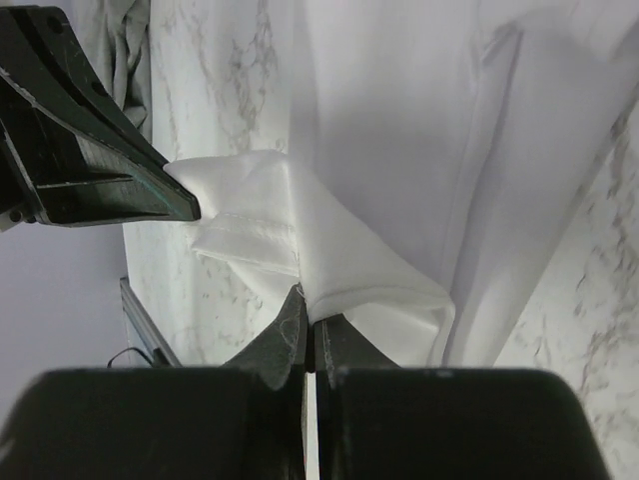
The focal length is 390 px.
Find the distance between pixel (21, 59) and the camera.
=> 172 mm
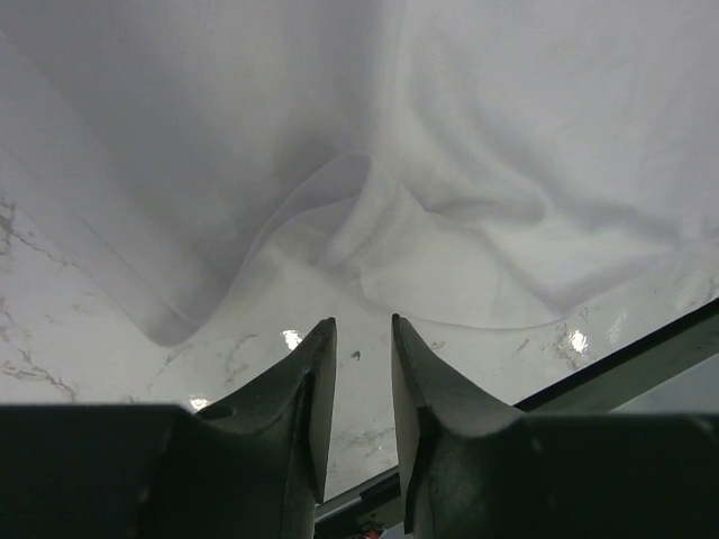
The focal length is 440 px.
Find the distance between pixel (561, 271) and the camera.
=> 264 mm
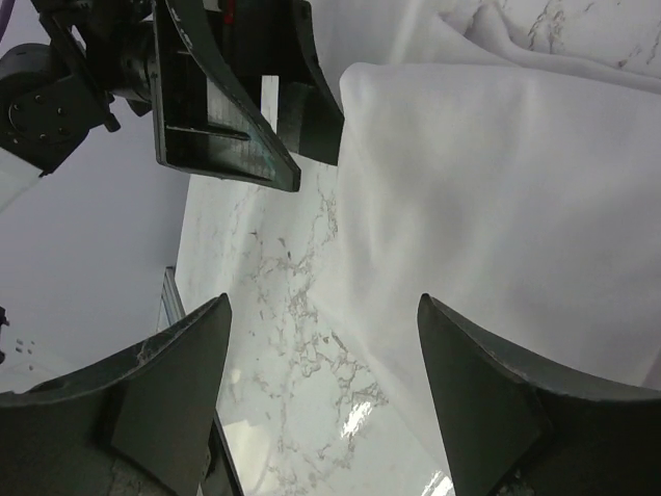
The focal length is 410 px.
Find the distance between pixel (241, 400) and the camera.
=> 486 mm
